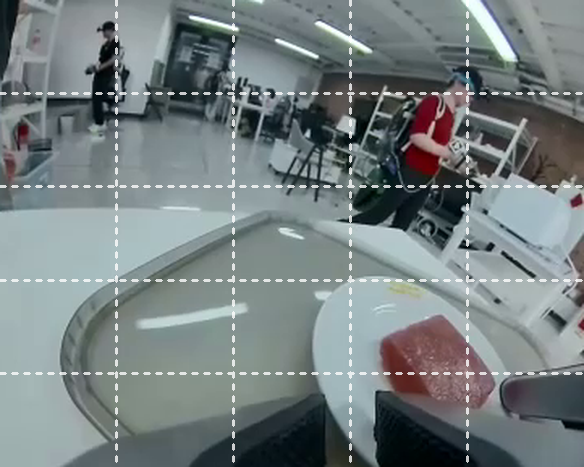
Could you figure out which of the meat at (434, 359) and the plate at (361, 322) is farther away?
plate

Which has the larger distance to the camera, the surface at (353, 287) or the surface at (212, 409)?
surface at (353, 287)

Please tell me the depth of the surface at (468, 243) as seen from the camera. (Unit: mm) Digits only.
2278

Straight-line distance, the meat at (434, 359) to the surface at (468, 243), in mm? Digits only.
2859

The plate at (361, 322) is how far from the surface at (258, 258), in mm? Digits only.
99

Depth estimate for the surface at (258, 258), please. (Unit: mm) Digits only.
204

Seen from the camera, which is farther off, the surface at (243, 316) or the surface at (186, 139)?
surface at (186, 139)

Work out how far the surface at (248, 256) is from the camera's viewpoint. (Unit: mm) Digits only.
204

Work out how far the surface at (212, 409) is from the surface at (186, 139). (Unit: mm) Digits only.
4414

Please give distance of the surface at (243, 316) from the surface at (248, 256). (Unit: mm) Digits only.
66

